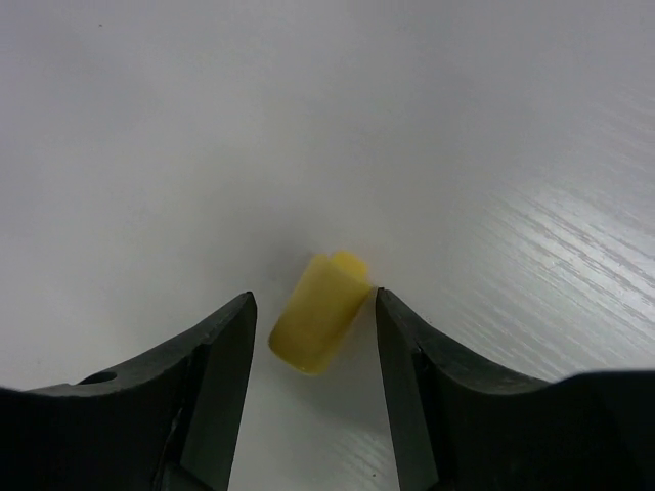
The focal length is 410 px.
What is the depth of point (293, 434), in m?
0.16
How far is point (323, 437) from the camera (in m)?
0.15
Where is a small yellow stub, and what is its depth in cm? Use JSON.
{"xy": [333, 288], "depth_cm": 14.2}
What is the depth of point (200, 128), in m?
0.17
